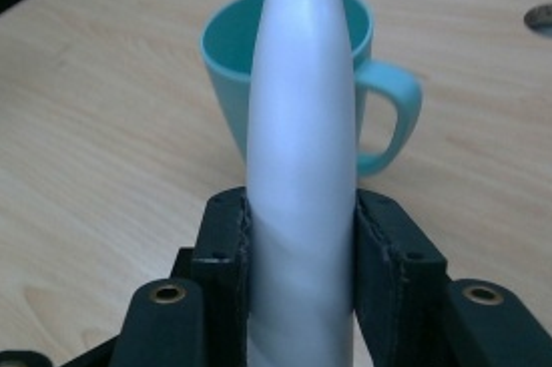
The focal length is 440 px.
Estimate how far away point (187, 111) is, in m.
0.35
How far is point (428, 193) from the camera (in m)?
0.26
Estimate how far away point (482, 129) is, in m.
0.28
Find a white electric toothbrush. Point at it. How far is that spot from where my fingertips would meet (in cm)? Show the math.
Where the fingertips would meet: at (294, 221), depth ≈ 11.2 cm
White electric toothbrush: at (300, 217), depth ≈ 9.0 cm
Forward = object depth − fingertip depth = 9.0 − 11.2 = -2.2 cm
Right of the fingertips ≈ -0.1 cm
Down from the fingertips ≈ -0.2 cm
Distance = √(forward² + right² + down²) = √((-2.2)² + (-0.1)² + (-0.2)²) = 2.2 cm
